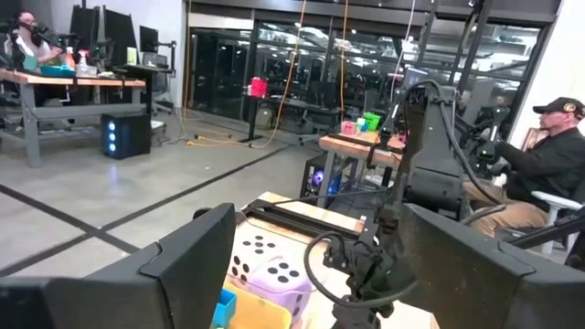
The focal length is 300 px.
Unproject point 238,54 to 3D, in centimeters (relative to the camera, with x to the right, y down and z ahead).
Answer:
(-97.3, -195.9, 511.9)

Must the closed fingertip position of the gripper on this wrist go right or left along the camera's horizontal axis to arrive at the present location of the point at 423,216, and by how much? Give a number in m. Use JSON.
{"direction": "right", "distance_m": 0.030}

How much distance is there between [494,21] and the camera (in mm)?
3463

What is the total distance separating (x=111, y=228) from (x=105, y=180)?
92.4 cm

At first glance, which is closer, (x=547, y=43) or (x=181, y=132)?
(x=547, y=43)

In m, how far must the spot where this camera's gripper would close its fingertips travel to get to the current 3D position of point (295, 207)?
0.805

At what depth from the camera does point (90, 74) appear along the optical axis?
10.297 feet

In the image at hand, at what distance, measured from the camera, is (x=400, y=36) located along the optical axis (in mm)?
4246

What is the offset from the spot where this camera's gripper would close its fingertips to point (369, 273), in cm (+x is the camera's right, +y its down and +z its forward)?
(8.9, 12.1, 27.8)

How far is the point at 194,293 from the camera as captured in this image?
0.072 m

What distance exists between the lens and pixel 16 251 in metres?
1.726

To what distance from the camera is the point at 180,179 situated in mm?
3066

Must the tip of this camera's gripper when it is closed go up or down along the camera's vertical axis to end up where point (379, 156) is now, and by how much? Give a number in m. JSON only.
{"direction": "up", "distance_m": 0.087}

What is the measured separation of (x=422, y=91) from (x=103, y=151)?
3.774 m

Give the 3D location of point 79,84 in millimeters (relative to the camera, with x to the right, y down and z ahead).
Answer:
(-2159, -835, 2952)

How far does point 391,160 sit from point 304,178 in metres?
1.087

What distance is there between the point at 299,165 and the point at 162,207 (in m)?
2.042

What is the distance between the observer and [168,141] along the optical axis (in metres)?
4.226

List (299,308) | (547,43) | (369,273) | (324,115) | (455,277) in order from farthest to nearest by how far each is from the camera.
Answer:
(324,115)
(547,43)
(299,308)
(369,273)
(455,277)

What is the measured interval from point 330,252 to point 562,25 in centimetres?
431.1

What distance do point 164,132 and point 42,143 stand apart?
1.430m

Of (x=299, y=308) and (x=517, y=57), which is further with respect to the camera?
(x=517, y=57)

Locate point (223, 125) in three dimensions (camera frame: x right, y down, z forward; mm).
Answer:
(-1303, -769, 5458)

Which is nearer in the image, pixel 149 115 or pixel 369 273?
pixel 369 273

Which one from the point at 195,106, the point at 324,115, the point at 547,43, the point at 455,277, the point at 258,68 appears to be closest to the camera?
the point at 455,277

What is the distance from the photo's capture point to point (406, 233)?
0.335 feet

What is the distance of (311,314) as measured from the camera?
52.6cm
